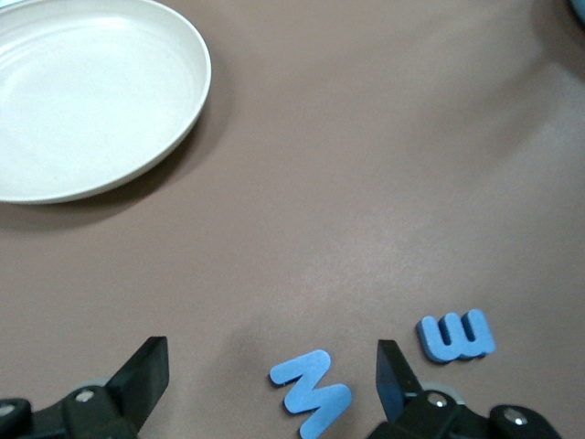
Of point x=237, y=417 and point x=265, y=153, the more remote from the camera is point x=265, y=153.
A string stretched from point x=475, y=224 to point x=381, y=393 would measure 13.9 cm.
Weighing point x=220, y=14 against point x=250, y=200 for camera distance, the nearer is point x=250, y=200.
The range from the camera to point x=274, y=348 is 19.0 cm.
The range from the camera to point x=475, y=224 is 23.0 cm.
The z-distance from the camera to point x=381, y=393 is 14.1 cm.
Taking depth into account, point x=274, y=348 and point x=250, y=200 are 9.4 cm apart.
